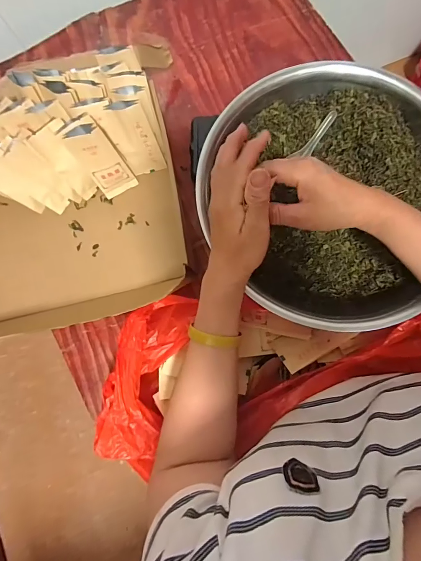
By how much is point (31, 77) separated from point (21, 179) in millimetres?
136

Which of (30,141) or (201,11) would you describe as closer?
(30,141)

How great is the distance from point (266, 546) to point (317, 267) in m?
0.306

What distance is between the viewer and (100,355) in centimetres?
48.2

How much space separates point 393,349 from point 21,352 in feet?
3.194

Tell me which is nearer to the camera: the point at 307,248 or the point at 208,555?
the point at 208,555

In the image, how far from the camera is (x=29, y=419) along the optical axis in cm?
94.8

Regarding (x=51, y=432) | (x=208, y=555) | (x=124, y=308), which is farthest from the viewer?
(x=51, y=432)

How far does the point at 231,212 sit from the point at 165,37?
1.378 feet

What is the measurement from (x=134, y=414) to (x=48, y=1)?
2.310 feet

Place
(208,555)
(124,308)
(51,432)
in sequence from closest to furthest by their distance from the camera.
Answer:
(208,555) < (124,308) < (51,432)

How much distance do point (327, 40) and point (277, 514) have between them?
2.080 ft

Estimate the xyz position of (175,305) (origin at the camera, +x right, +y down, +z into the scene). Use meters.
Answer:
(-0.045, 0.032, 0.458)

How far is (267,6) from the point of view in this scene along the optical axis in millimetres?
516

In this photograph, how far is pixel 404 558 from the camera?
0.668 feet

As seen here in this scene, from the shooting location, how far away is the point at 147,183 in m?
0.500

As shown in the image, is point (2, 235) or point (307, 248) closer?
point (307, 248)

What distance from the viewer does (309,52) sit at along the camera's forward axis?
0.504 m

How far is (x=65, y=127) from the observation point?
1.392ft

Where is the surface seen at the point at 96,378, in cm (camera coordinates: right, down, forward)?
(-15.0, 12.9, 47.7)

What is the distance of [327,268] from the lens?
0.441 m

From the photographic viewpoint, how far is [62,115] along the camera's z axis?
1.415 feet

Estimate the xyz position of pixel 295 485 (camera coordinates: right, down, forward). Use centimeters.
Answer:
(6.6, 15.5, 26.1)
